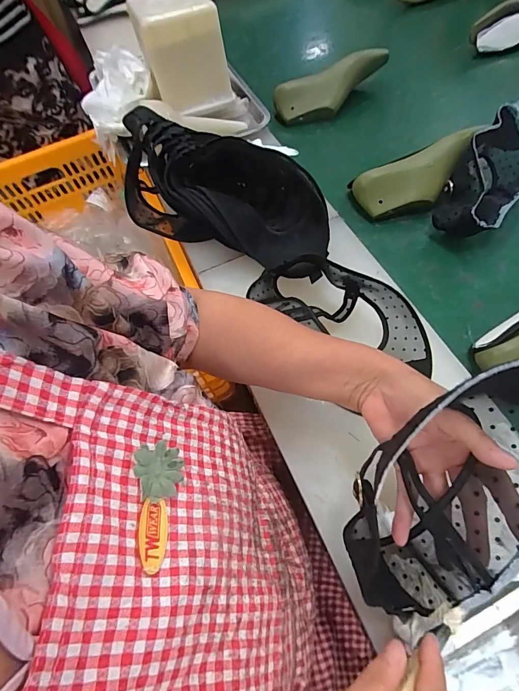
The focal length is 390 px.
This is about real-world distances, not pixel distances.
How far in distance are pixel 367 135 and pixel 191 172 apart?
0.404m

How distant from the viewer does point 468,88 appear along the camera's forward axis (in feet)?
2.851

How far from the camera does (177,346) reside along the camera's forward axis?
0.356 m

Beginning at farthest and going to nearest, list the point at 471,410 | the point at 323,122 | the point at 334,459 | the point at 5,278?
the point at 323,122, the point at 334,459, the point at 471,410, the point at 5,278

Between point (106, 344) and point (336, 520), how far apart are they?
0.300 m

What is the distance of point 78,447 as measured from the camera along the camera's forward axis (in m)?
0.232

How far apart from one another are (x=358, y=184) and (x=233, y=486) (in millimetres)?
554

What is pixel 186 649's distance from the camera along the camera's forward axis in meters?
0.232

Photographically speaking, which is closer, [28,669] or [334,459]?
[28,669]

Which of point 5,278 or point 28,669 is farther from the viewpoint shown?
point 5,278

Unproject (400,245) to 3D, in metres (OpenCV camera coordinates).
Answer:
(0.238, -0.171, 0.640)

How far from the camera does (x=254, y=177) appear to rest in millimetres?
610

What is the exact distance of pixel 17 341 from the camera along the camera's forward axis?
0.225 meters

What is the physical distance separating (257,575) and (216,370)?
7.34 inches

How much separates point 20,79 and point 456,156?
104.5cm

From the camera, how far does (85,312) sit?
264 mm

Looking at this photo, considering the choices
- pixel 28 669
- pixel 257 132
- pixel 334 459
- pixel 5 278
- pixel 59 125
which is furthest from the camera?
pixel 59 125

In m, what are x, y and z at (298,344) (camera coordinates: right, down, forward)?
(0.039, -0.003, 0.372)

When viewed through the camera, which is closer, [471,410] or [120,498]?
[120,498]

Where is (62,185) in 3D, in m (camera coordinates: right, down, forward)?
(-0.487, -0.402, 0.970)

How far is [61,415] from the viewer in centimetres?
23.2

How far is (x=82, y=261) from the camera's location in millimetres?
279

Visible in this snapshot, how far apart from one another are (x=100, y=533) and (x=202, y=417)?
111 millimetres
